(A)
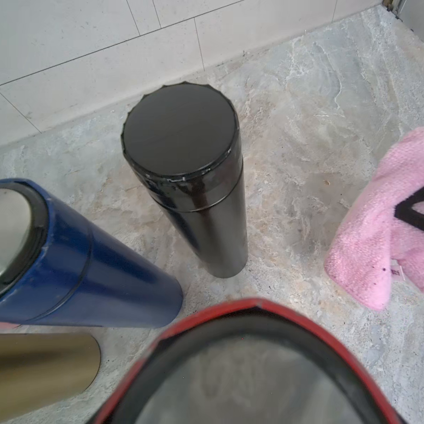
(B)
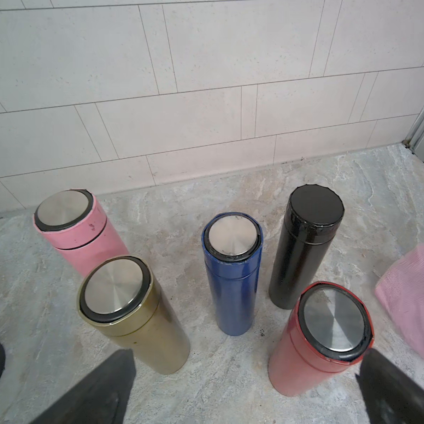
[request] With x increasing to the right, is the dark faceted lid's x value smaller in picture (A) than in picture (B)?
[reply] Yes
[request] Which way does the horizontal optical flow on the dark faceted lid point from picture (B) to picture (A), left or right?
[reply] Left
